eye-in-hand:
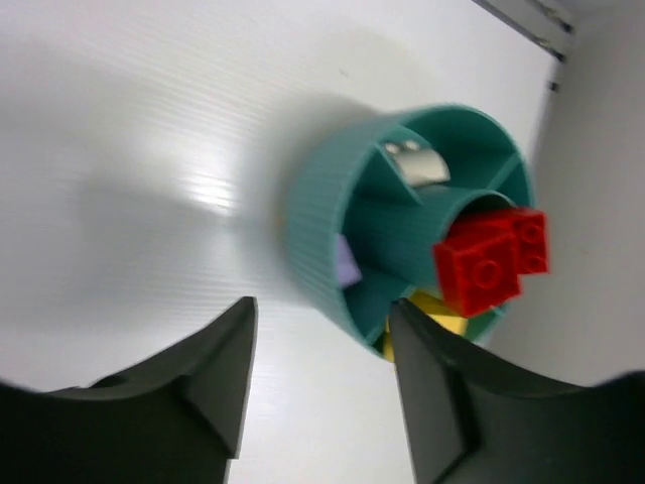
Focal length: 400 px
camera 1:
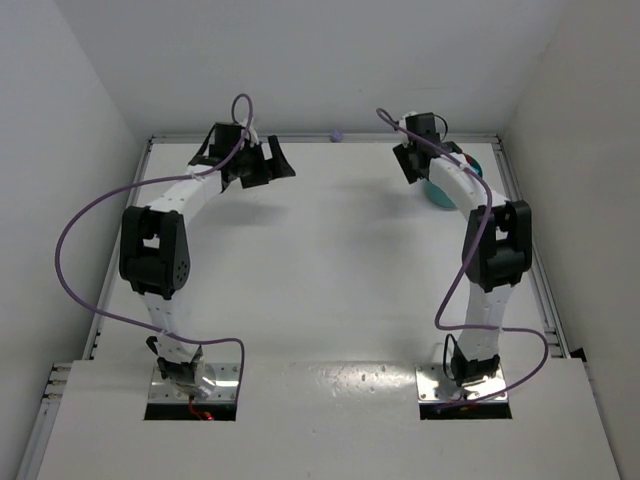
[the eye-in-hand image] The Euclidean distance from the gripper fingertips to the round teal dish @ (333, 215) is fifty-five millimetres.
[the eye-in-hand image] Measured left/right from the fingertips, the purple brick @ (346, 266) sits thirteen millimetres right.
